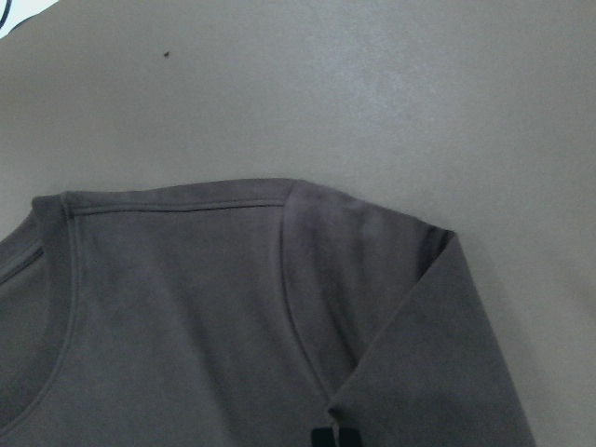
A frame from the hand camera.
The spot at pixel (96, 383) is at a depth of 229 mm.
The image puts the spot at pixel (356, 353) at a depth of 200 mm.
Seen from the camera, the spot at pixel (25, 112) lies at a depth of 268 mm.
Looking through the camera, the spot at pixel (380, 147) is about 217 mm away.
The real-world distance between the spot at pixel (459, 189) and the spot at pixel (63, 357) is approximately 227 mm.
